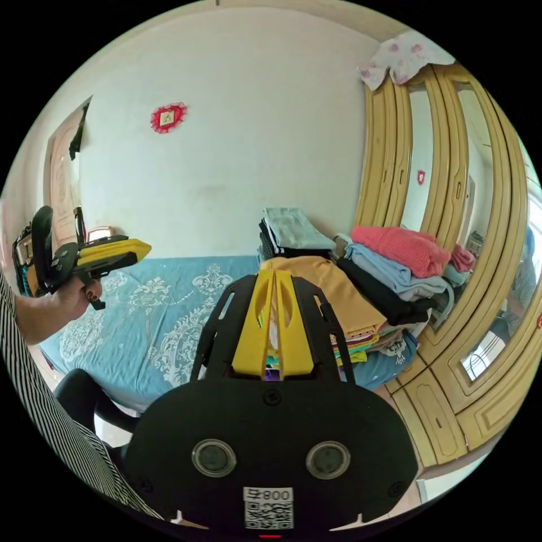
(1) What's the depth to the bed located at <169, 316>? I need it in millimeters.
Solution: 798 millimeters
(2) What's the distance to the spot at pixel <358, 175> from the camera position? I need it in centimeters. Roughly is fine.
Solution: 126 centimeters
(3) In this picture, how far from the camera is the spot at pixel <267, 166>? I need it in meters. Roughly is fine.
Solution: 1.15 meters
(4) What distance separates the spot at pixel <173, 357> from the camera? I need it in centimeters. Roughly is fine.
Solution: 59 centimeters
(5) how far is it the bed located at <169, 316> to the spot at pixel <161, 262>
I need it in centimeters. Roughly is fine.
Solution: 78 centimeters
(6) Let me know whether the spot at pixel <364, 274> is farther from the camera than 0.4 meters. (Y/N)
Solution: Y
